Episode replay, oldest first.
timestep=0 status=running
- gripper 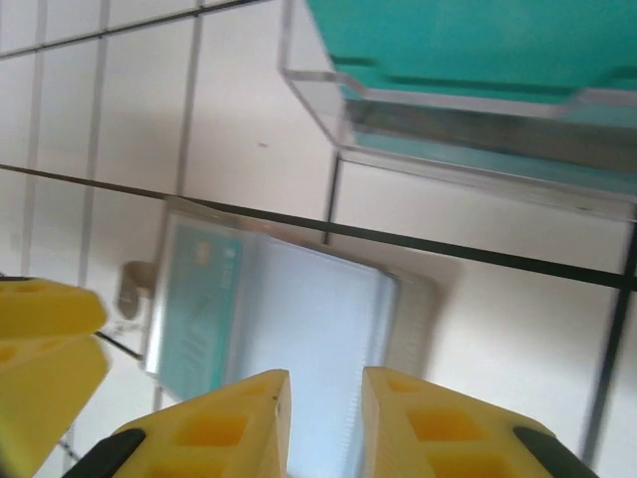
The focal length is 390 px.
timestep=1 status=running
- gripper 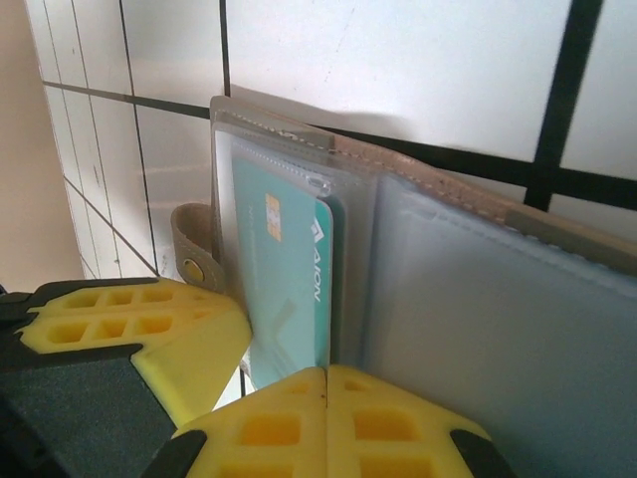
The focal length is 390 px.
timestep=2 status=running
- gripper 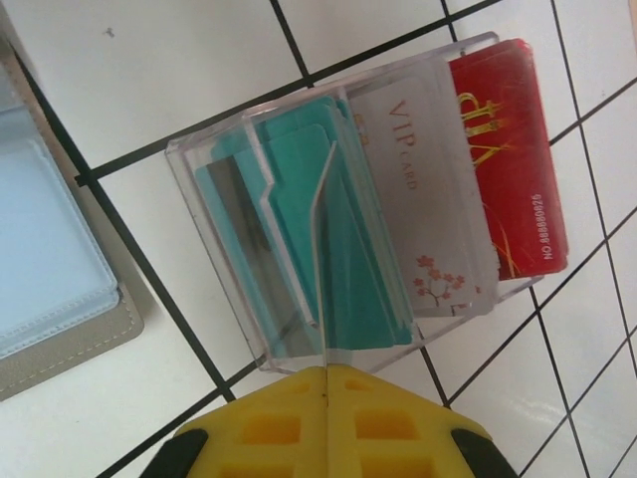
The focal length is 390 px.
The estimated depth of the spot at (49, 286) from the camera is 5.2 in.
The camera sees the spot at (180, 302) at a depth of 6.2 in.
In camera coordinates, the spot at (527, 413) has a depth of 10.9 in.
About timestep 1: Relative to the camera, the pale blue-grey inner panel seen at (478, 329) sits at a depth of 2.6 in.
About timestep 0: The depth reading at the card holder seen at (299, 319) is 6.3 in.
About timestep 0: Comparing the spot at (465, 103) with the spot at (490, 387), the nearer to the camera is the spot at (465, 103).
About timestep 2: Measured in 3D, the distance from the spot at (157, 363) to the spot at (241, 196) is 3.0 in.
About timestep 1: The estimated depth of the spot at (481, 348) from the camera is 2.6 in.
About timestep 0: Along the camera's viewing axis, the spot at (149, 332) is 8.7 in out.
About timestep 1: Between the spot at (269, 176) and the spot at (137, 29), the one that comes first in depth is the spot at (269, 176).
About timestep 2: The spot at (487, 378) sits 10.0 in from the camera.
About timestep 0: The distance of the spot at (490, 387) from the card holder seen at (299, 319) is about 2.9 in.
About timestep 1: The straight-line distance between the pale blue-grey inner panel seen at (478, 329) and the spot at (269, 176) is 2.3 in.
